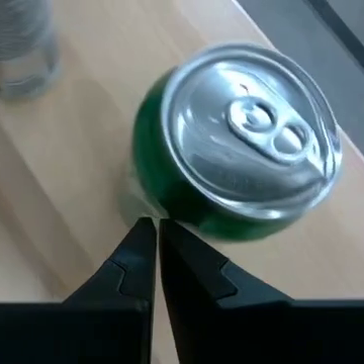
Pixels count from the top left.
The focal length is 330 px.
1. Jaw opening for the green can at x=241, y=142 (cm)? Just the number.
6.8
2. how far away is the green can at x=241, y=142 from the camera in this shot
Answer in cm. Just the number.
9.8
